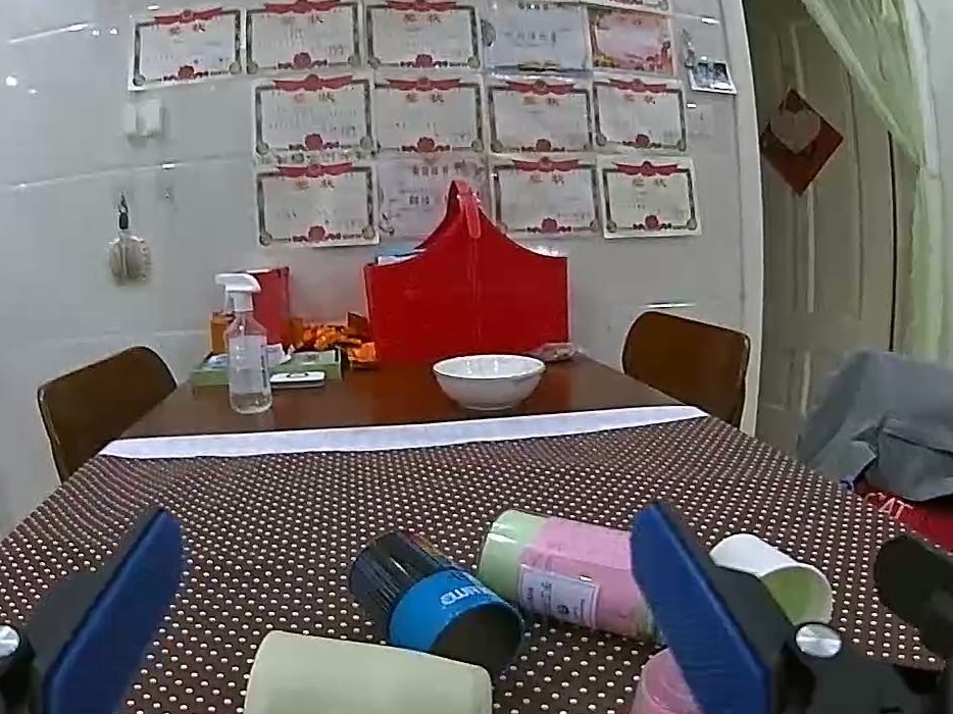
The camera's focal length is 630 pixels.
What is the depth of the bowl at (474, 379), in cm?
92.3
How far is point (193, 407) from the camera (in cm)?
99.0
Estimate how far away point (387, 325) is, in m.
1.274
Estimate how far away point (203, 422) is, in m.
0.898
